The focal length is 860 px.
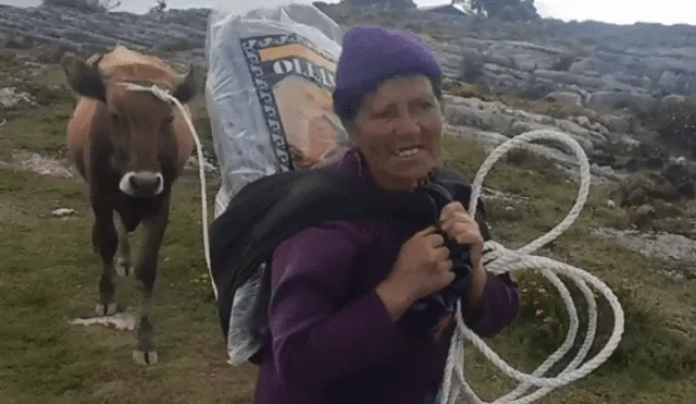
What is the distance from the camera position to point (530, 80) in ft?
136

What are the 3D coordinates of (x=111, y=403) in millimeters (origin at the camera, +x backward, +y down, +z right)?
(-5441, 1277, -1501)

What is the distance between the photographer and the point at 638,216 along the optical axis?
1194 cm

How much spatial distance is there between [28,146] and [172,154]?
27.1ft

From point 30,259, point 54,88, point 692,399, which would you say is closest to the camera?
point 692,399

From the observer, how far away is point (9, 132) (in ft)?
47.8

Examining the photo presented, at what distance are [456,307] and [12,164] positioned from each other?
11294 mm

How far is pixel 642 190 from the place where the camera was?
45.5 feet

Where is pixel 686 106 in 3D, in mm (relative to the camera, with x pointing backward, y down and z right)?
(-24359, -2719, 9623)

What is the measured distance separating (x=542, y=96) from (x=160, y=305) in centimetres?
3050

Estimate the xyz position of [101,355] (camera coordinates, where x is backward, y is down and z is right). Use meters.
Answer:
(-6.08, 1.09, -1.75)

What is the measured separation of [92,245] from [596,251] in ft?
18.1

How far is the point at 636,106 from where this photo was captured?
3184cm

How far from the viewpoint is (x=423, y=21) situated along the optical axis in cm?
6662

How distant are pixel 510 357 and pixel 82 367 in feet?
10.1

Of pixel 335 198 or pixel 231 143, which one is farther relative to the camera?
pixel 231 143

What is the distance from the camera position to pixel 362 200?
2074 mm

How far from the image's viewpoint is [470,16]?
78625 millimetres

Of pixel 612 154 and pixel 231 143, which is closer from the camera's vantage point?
pixel 231 143

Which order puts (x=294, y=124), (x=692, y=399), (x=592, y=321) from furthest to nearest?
(x=692, y=399) > (x=294, y=124) > (x=592, y=321)

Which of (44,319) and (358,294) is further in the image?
(44,319)

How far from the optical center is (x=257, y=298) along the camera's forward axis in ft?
7.22

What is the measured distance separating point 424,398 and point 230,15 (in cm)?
209
